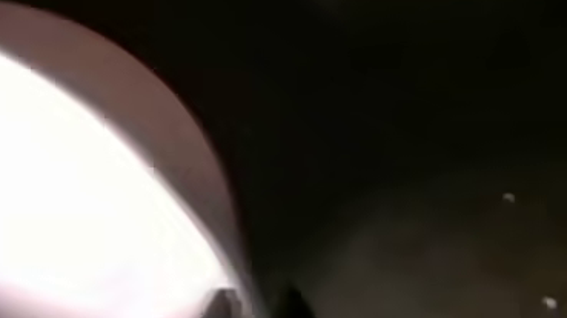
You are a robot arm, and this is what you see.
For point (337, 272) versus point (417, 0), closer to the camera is point (417, 0).
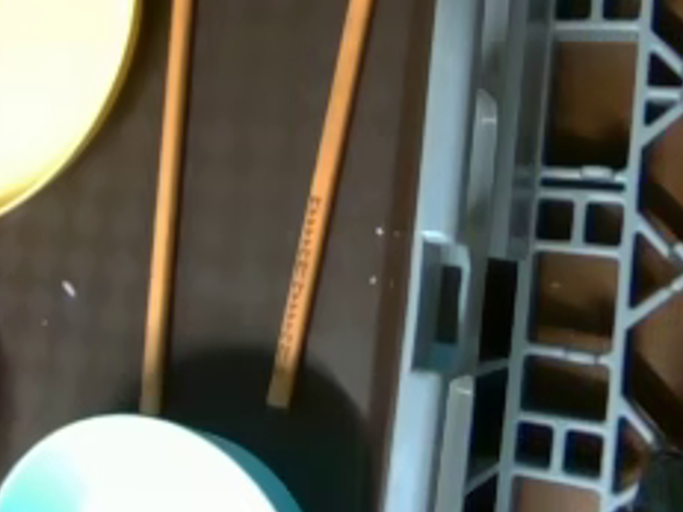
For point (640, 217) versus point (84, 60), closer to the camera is point (640, 217).
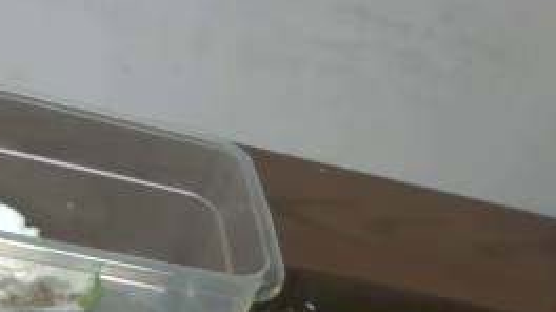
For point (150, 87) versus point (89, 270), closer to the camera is point (89, 270).
